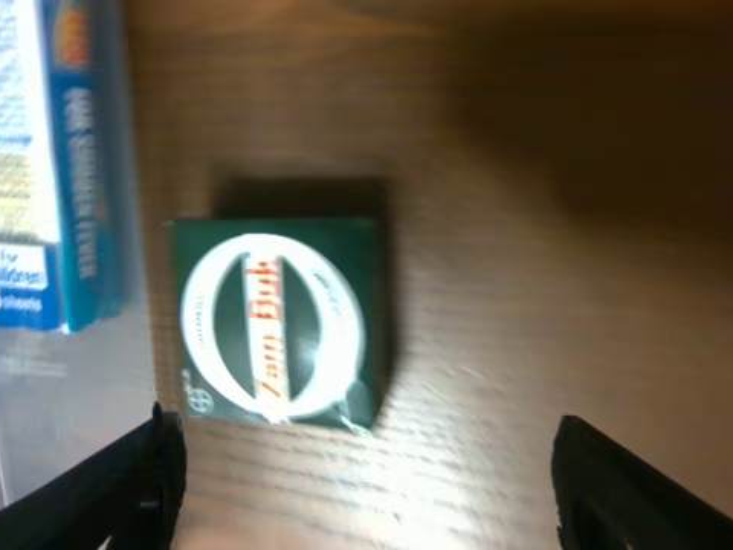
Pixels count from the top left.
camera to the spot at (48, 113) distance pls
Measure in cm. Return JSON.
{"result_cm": 14.6}
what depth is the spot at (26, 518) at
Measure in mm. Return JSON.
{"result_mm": 61}
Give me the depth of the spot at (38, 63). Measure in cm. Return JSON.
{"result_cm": 14.4}
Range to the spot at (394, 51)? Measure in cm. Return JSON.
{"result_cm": 14.6}
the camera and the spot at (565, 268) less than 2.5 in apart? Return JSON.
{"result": false}
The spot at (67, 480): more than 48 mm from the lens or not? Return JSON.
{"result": true}
